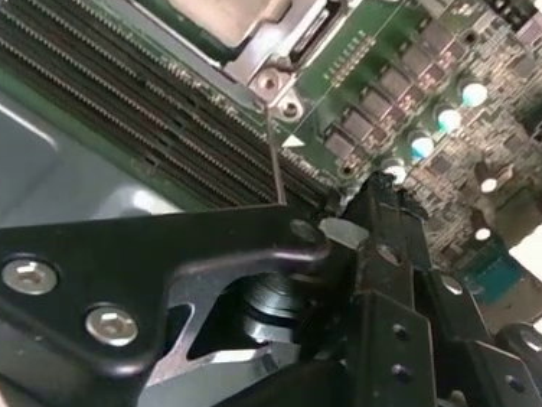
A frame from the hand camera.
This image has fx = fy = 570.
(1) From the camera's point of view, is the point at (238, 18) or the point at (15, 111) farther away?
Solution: The point at (15, 111).
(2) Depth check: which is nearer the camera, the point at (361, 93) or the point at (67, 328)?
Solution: The point at (67, 328).
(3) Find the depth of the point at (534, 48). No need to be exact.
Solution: Approx. 8 inches.
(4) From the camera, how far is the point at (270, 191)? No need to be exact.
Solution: Approx. 9 inches.
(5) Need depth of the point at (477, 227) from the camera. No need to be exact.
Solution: Approx. 9 inches.
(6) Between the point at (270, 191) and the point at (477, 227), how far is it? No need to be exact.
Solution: Approx. 3 inches.
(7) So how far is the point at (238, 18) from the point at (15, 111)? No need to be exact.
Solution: Approx. 4 inches.
